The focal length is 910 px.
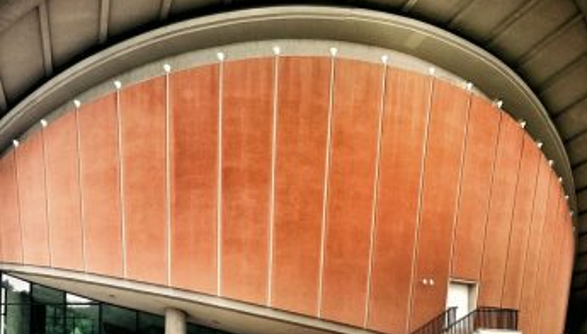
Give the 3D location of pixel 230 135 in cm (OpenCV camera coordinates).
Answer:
(-211, -106, 3019)

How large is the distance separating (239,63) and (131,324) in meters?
11.1

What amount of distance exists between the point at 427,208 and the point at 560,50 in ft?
30.7

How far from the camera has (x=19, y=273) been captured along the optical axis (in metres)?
34.2

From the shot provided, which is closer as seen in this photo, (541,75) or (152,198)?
(152,198)

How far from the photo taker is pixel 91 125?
31.6m

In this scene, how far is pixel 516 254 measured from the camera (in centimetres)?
3721

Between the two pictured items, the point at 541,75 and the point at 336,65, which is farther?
the point at 541,75

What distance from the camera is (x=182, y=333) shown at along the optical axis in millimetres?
31765

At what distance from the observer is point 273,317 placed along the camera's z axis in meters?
30.4

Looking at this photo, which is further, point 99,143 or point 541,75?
point 541,75

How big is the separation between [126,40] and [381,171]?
10.0m

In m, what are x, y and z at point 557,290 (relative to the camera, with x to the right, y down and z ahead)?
(12.13, 5.63, 43.15)

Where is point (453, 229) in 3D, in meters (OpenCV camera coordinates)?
(5.76, 2.21, 33.43)

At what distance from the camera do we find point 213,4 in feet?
103

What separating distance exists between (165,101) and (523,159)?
595 inches

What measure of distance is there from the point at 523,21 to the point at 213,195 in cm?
1355

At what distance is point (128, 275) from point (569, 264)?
2392 cm

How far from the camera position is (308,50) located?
31.0 meters

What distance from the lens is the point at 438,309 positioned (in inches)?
1311

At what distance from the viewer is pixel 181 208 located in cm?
3035
